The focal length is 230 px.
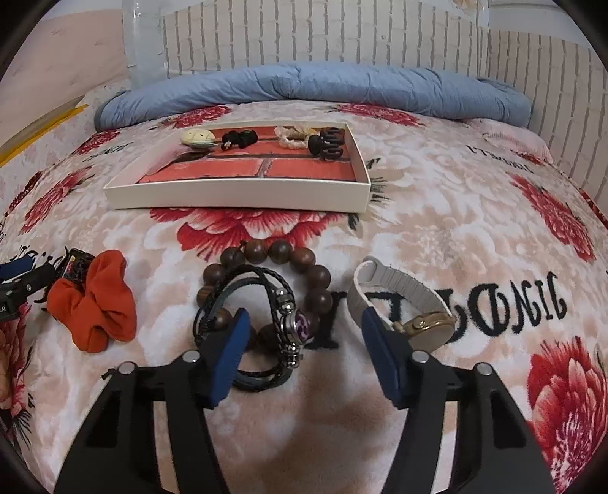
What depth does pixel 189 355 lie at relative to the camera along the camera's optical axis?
0.071 metres

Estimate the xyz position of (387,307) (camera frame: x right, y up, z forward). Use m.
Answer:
(0.058, -0.041, 0.154)

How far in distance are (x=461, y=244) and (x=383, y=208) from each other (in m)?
0.091

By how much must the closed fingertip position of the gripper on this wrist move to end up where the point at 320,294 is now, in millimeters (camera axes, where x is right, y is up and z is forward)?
(9, 8, 19)

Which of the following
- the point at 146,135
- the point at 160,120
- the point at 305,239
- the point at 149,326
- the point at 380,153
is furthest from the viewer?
the point at 160,120

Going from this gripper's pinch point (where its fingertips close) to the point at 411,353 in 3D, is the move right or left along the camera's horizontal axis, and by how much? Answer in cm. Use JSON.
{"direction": "right", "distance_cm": 3.8}

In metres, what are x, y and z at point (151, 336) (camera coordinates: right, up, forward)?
(-0.107, -0.061, 0.129)

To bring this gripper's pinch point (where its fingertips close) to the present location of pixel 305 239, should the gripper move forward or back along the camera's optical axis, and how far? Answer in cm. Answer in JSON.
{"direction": "forward", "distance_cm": 7.6}

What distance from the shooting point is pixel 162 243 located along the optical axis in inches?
7.83

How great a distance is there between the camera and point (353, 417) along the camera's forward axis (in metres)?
0.099

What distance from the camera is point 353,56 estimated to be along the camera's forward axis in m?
0.861

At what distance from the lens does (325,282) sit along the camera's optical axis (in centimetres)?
15.9

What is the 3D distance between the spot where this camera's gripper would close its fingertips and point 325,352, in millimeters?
27

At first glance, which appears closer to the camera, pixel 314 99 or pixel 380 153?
pixel 380 153

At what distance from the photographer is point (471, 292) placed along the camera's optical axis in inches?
6.07

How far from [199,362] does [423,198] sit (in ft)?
0.903

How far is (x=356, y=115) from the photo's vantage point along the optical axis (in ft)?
1.659

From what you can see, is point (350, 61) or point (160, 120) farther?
point (350, 61)

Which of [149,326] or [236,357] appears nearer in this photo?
[236,357]

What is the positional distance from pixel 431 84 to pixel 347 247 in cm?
83.9

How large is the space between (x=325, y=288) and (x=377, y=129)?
0.417m

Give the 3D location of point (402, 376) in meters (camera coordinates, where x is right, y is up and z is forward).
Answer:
(0.033, -0.043, 0.065)

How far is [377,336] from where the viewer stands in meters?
0.090

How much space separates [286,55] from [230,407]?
1.314m

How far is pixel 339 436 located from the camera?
0.297 ft

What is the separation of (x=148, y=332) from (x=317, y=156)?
306mm

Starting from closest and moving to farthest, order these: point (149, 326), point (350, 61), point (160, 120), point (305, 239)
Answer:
point (149, 326)
point (305, 239)
point (160, 120)
point (350, 61)
